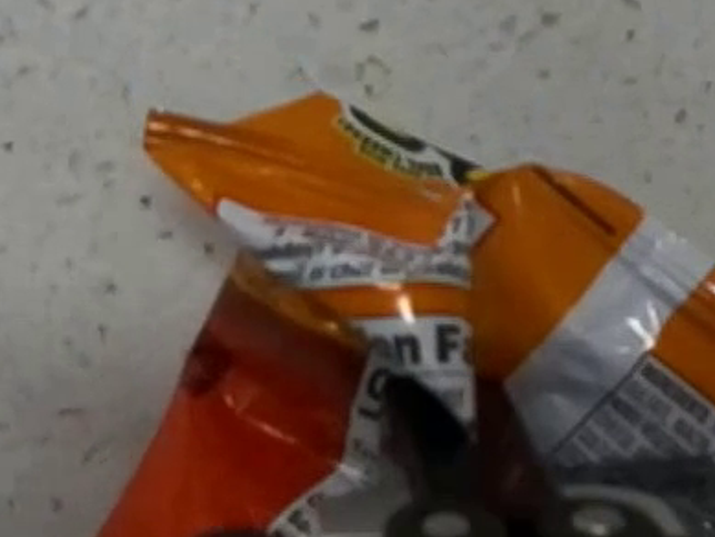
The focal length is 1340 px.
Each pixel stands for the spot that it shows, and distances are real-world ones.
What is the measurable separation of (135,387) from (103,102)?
48mm

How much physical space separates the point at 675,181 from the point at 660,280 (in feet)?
0.198

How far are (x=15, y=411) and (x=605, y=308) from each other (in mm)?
103

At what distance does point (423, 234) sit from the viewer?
17.1 centimetres

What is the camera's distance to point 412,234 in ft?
0.560

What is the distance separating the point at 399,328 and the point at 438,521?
42mm

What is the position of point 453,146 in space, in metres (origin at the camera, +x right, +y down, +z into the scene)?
(0.015, -0.020, 0.219)

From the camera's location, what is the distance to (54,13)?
0.666 ft

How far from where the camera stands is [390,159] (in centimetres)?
17.8

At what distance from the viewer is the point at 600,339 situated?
16.8 centimetres

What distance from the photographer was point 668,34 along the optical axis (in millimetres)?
220

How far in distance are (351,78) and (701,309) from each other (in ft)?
0.232

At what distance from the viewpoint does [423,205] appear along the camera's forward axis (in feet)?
0.569

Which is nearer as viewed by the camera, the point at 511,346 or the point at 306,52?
the point at 511,346

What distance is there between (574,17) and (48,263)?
92 millimetres

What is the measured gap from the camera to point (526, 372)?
0.552 feet

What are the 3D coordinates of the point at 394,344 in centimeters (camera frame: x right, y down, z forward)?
(0.4, 0.9, 16.2)

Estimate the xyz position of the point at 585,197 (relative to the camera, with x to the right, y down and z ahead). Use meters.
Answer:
(0.028, -0.009, 0.174)

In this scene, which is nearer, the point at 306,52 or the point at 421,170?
the point at 421,170

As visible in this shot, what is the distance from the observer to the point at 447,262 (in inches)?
6.62
